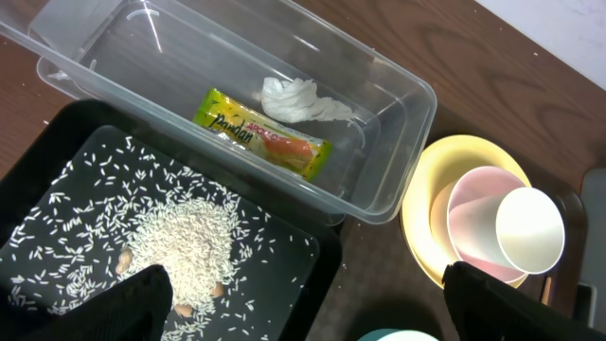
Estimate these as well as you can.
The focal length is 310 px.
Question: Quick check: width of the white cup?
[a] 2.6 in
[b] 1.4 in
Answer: a

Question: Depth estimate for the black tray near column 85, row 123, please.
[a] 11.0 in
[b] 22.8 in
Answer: a

